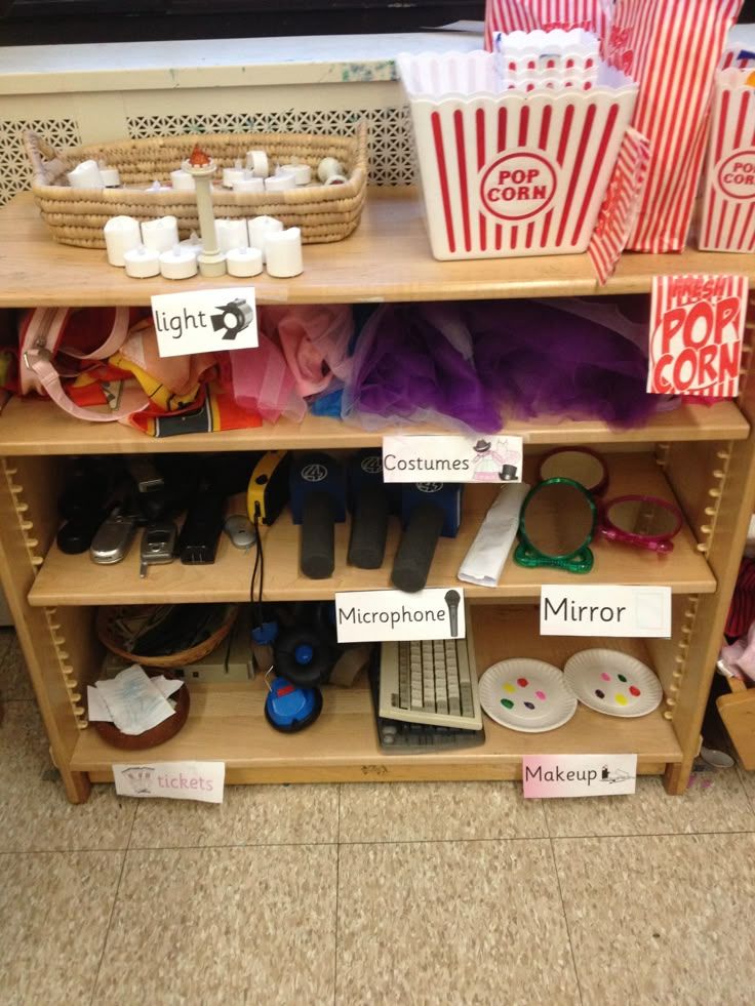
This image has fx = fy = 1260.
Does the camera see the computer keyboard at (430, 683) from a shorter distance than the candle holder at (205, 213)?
no
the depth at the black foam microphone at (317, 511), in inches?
69.5
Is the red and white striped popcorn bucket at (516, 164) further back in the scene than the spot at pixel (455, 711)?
no
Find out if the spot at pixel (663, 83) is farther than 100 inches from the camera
no
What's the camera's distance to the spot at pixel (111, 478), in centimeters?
190.9
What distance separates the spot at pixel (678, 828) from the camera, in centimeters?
186.9
